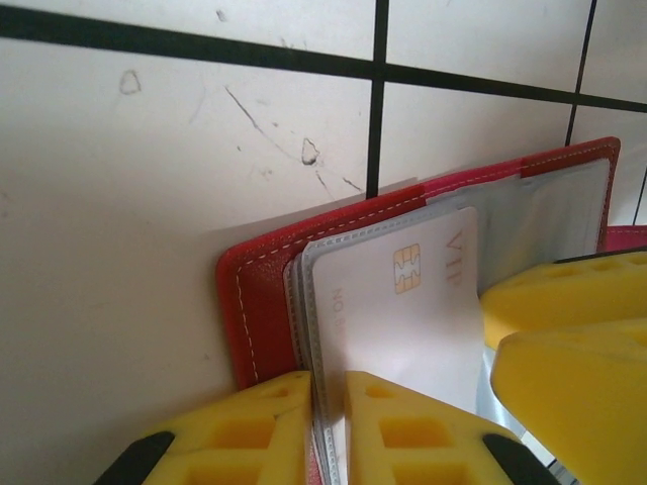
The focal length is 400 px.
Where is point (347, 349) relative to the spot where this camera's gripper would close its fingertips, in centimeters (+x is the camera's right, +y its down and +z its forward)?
(0.5, -1.0, 0.0)

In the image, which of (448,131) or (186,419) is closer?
(186,419)

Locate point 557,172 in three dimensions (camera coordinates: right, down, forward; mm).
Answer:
(85, -26, 142)

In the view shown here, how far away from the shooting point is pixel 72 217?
0.06m

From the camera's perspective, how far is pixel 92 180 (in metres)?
0.06

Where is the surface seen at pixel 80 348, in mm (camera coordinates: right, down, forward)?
(-40, 17, 65)

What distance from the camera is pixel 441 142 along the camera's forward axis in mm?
106

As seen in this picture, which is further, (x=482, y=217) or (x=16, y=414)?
(x=482, y=217)

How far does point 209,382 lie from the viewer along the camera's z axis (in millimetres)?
82

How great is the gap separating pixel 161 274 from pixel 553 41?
137 millimetres

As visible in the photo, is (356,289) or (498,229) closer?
(356,289)

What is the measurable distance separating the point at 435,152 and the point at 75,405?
9.7cm

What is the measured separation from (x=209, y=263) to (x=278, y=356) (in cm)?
2.6

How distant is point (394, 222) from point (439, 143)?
0.03 meters

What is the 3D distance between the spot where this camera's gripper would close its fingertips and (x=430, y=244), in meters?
0.04

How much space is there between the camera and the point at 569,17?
129mm

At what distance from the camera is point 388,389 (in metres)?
0.08

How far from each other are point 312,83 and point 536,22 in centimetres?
8.5

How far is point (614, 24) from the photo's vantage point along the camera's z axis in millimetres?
149

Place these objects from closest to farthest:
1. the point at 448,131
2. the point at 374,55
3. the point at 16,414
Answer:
1. the point at 16,414
2. the point at 374,55
3. the point at 448,131

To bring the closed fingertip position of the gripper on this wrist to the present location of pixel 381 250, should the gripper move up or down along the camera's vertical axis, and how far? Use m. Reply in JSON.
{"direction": "up", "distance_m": 0.033}

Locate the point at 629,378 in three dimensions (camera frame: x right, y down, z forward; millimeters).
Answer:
(53, 23, 68)

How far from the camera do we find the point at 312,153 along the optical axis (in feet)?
0.27

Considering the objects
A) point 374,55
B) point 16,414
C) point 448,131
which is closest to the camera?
point 16,414

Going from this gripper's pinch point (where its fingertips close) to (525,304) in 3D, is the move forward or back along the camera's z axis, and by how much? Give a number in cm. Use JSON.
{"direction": "forward", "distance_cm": 2.3}

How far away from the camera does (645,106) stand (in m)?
0.19

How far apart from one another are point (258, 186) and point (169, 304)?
2.8 cm
